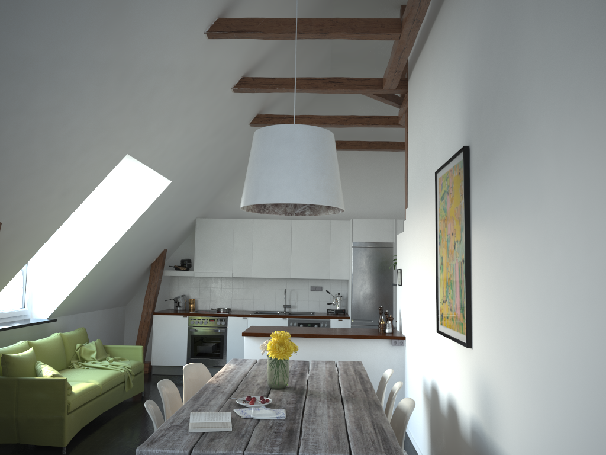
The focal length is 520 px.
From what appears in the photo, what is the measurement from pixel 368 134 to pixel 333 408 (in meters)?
6.35

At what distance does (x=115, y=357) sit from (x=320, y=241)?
11.0 feet

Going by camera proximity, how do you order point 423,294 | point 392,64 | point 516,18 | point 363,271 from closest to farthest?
1. point 516,18
2. point 423,294
3. point 392,64
4. point 363,271

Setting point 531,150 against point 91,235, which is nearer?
point 531,150

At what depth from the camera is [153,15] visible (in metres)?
3.62

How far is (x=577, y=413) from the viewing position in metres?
1.77

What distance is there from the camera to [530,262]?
219 cm

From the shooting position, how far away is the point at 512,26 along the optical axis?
244 cm

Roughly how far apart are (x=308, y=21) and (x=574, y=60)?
9.38ft

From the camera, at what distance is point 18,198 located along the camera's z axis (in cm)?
388

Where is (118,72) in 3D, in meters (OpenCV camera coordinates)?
(-1.32, -1.11, 3.76)

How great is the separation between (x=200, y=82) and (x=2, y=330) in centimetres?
306

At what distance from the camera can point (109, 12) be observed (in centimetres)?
323

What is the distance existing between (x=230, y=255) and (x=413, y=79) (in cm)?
417

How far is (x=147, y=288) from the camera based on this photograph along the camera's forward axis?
7964 millimetres

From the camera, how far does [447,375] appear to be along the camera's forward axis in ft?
11.7

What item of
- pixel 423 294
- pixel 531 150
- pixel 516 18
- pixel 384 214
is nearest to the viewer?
pixel 531 150

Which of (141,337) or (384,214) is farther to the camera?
(384,214)

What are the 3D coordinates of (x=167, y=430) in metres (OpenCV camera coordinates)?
(-0.64, 0.96, 2.48)

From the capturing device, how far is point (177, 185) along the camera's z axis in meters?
6.45

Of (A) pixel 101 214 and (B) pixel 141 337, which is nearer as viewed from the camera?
(A) pixel 101 214

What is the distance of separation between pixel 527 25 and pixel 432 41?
6.93 feet

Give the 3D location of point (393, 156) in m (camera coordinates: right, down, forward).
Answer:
(1.49, -1.17, 8.64)
